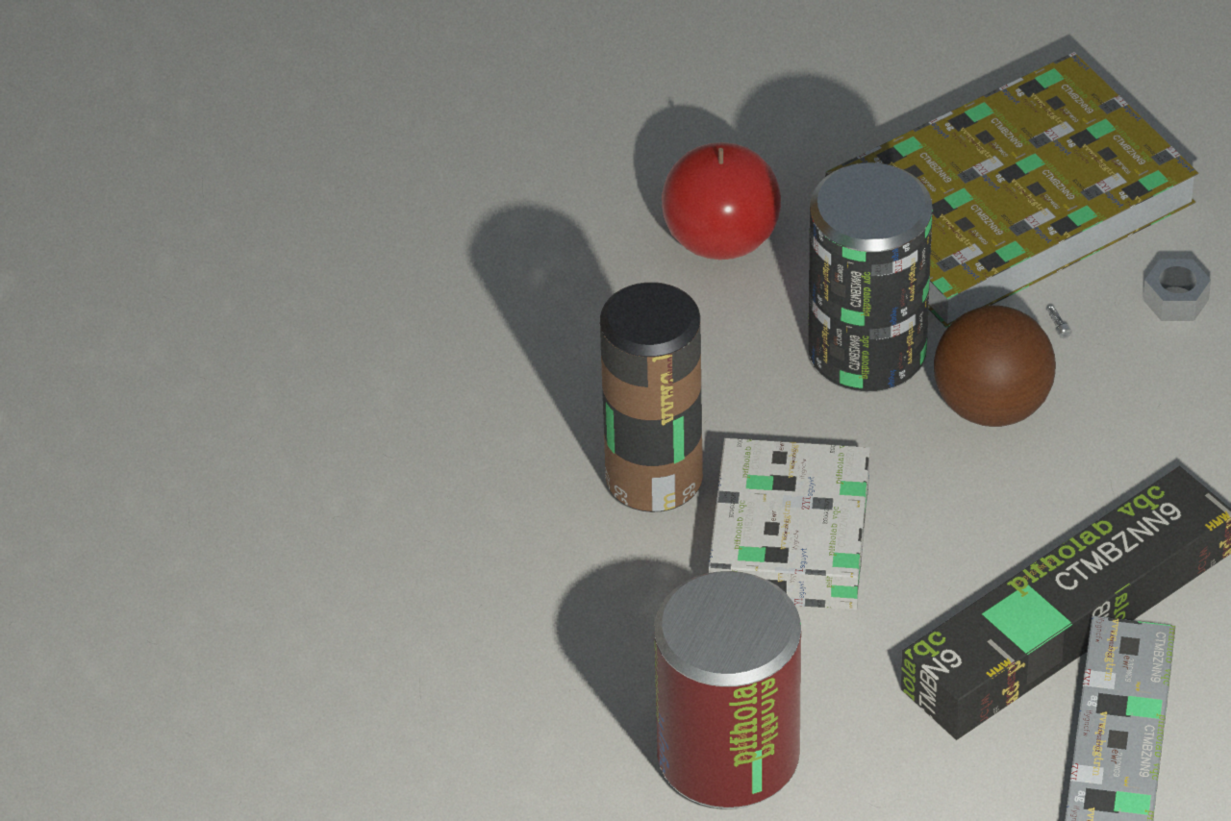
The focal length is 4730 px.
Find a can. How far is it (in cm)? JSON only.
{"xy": [652, 396], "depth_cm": 249.5}
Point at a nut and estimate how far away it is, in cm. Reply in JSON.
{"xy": [1177, 278], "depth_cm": 266.7}
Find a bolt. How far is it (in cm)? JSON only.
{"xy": [1059, 323], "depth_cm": 264.8}
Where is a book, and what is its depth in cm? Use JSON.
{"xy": [1034, 183], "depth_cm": 269.5}
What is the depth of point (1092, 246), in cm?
268.8
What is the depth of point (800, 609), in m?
2.52
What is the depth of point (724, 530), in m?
2.52
